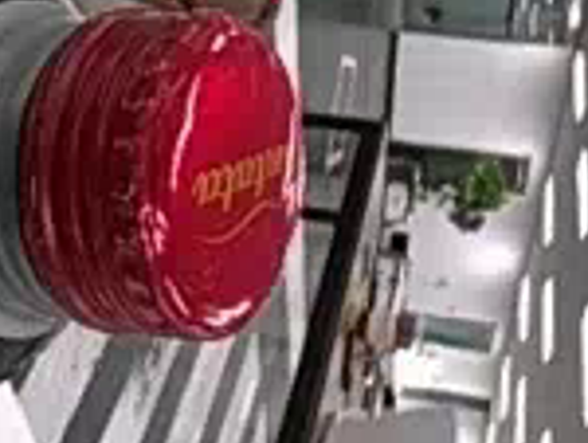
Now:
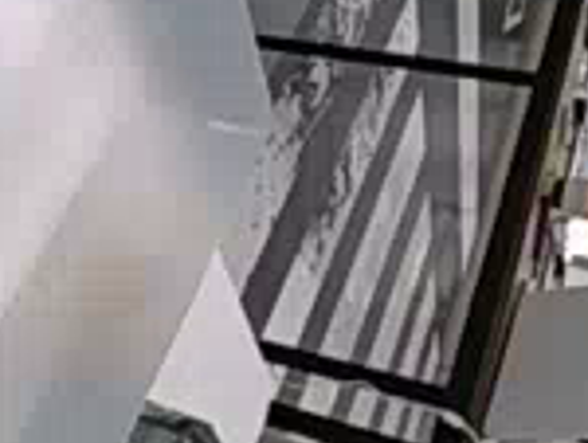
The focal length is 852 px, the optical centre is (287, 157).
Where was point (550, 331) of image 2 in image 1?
out of view
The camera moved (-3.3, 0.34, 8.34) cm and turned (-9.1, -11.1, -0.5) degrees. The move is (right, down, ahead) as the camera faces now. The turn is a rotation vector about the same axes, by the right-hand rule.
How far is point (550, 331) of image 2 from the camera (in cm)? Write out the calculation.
In image 1: out of view, so can't triangulate
Estimated depth ≈ 137.7 cm
